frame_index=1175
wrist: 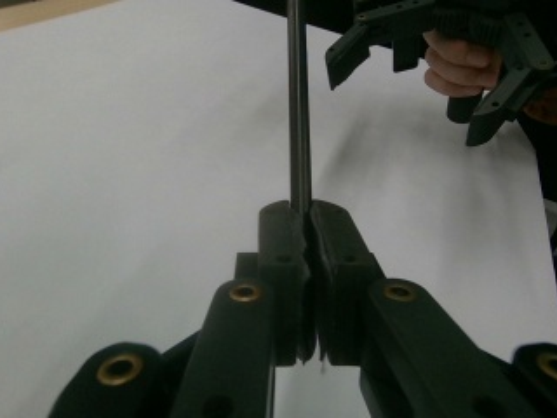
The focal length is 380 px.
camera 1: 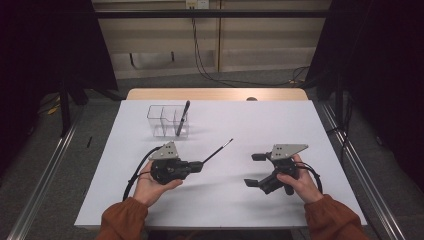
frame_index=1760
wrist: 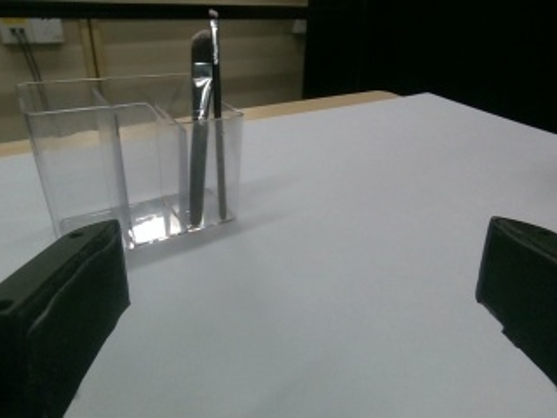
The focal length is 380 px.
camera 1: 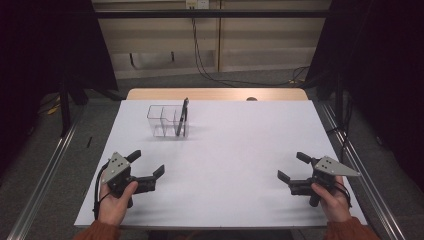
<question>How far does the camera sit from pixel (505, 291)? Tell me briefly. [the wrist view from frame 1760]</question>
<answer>Maybe 85 millimeters.</answer>
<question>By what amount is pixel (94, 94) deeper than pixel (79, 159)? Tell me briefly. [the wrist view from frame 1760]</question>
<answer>Roughly 33 millimeters.</answer>
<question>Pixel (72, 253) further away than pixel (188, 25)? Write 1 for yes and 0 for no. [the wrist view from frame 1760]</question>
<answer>0</answer>
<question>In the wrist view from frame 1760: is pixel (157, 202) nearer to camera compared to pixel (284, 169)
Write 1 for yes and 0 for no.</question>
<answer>1</answer>
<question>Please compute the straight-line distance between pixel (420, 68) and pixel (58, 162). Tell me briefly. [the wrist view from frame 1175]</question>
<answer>I'd say 414 millimeters.</answer>
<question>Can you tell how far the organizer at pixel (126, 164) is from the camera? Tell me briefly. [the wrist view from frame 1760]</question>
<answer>I'd say 219 millimeters.</answer>
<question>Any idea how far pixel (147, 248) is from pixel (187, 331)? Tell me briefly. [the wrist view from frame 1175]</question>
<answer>I'd say 54 millimeters.</answer>
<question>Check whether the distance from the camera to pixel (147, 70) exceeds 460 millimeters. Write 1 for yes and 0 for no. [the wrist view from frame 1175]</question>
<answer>0</answer>
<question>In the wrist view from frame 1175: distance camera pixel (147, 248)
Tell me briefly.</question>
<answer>I'd say 198 millimeters.</answer>
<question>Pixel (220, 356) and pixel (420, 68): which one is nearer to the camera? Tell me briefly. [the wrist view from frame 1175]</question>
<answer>Closer: pixel (220, 356)</answer>
